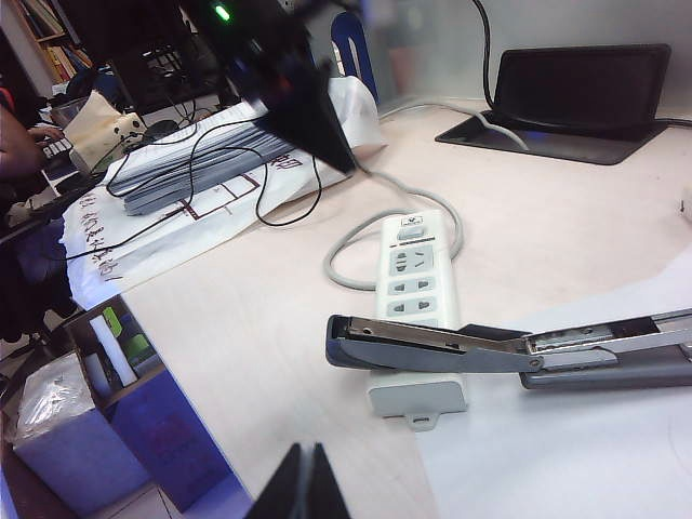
How far does the camera sit from the point at (x=294, y=175) (mm)? Roughly is fine. Answer in JSON. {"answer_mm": 651}
How far is the point at (x=8, y=205) located from the point at (x=15, y=268) (mm)? Roughly is fine. Answer in JSON. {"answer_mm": 169}
How far would I have to move to get from the point at (x=340, y=290) to the point at (x=160, y=28) in a straight line (mm)? Roughly is fine. Answer in JSON. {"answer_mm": 1071}
